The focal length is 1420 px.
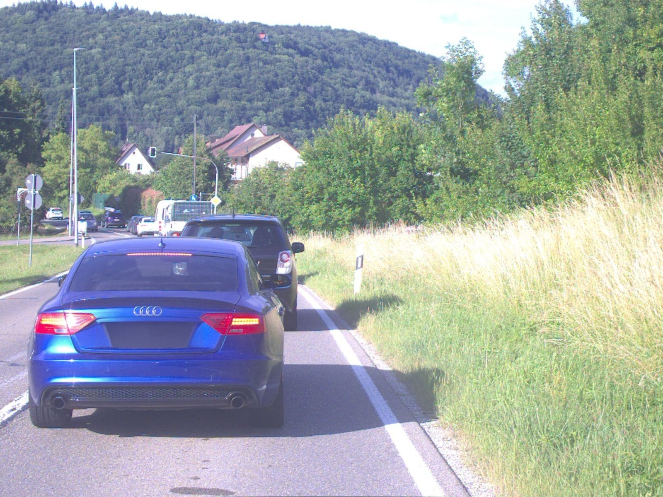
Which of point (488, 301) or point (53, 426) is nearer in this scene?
point (53, 426)

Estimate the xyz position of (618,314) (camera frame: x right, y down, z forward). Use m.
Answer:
(2.71, 0.62, 13.39)

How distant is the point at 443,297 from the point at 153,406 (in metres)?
14.2

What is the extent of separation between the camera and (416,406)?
12.0 meters

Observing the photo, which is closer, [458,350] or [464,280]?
[458,350]

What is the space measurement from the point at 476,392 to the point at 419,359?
3306mm

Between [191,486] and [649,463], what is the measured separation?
2.56 meters

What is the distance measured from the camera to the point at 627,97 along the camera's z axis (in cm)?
2831

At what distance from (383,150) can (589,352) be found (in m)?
55.1

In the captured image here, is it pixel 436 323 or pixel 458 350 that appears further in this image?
pixel 436 323

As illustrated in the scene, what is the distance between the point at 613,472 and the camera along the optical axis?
7384 millimetres

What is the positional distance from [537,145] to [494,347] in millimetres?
18795

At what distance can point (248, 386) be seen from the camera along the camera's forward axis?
9381 millimetres

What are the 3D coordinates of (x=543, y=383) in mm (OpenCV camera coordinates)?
(1714, 1082, 11468)

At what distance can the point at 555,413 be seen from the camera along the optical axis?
32.0 feet

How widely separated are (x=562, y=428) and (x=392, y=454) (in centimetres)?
112

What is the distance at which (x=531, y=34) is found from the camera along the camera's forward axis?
1646 inches

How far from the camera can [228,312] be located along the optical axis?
9.41 m

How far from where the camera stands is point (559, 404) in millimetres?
10095

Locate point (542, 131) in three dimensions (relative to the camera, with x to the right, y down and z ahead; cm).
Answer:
(472, -261, 3185)

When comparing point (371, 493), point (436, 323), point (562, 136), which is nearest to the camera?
point (371, 493)

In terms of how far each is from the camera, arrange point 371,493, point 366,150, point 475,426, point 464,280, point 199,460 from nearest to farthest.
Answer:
1. point 371,493
2. point 199,460
3. point 475,426
4. point 464,280
5. point 366,150

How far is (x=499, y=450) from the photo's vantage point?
860cm
